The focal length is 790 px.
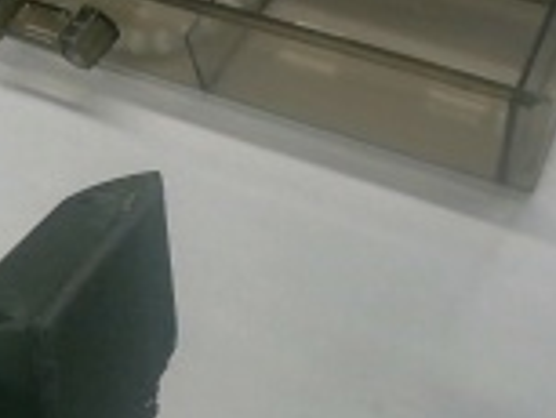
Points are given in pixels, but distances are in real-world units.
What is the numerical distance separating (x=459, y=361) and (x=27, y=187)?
0.102 meters

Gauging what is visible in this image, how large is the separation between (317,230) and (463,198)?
32mm

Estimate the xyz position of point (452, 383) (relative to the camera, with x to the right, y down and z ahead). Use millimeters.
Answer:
(33, 33, 144)

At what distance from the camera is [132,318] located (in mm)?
87

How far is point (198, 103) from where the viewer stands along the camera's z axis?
0.190 metres

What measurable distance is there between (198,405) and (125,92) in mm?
82

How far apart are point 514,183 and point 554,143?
0.058ft

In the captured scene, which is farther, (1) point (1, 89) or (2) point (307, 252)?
(1) point (1, 89)

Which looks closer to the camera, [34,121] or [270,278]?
[270,278]

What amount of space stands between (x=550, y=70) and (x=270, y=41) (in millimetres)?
57

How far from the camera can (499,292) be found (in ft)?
0.503

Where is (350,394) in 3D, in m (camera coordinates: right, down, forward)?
(0.014, 0.034, 0.146)

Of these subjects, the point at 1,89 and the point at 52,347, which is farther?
the point at 1,89

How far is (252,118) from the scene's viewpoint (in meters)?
0.186

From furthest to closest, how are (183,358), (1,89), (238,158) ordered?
1. (1,89)
2. (238,158)
3. (183,358)

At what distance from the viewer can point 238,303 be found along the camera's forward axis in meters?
0.160

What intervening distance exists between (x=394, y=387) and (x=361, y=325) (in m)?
0.014

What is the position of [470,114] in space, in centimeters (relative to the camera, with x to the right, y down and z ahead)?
(3.8, -1.9, 15.2)

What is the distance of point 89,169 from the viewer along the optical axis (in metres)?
0.184

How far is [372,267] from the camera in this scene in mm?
160

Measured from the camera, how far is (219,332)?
157 millimetres

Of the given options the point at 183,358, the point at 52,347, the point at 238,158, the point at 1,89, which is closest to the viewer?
the point at 52,347

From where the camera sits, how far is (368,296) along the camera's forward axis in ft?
0.514
